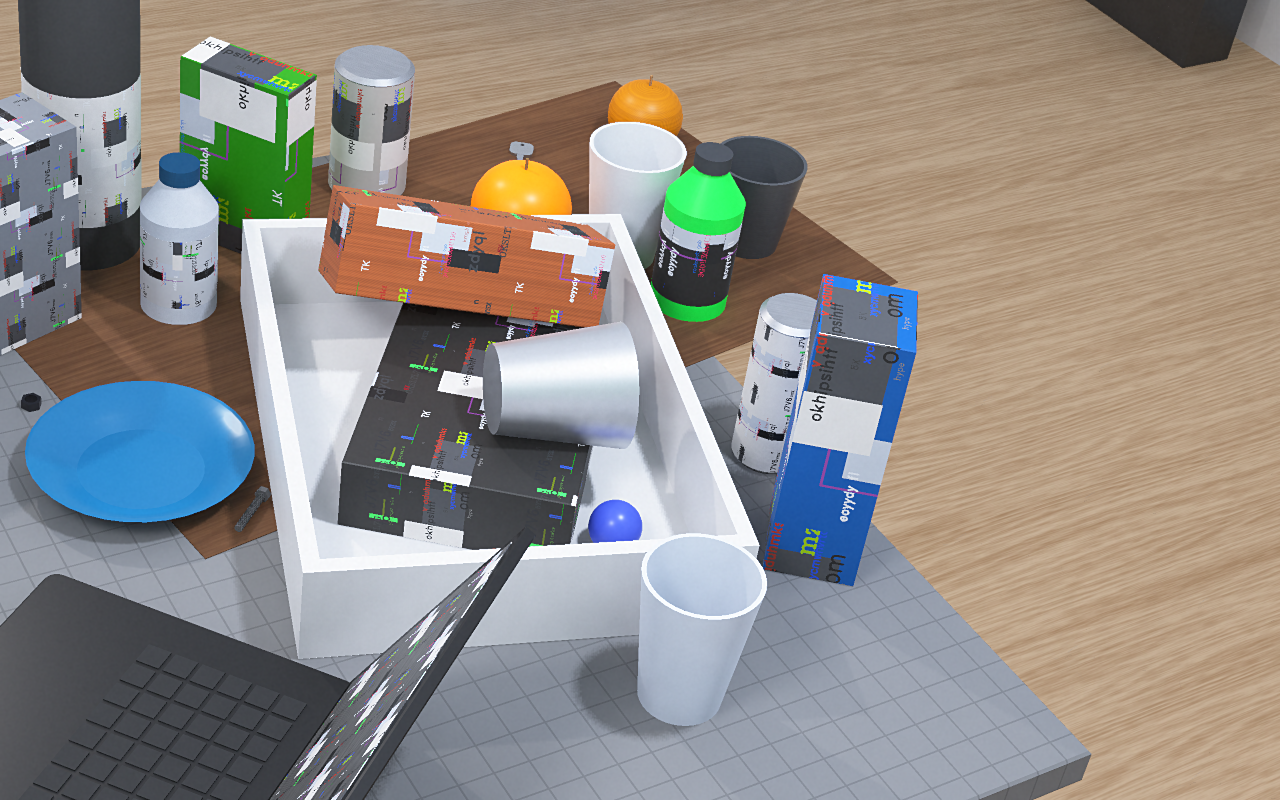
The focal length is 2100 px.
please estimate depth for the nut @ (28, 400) 1.51 meters.
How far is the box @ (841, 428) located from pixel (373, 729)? 0.43 meters.
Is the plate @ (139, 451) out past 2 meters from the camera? No.
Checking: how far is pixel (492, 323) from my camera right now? 1.57 meters.
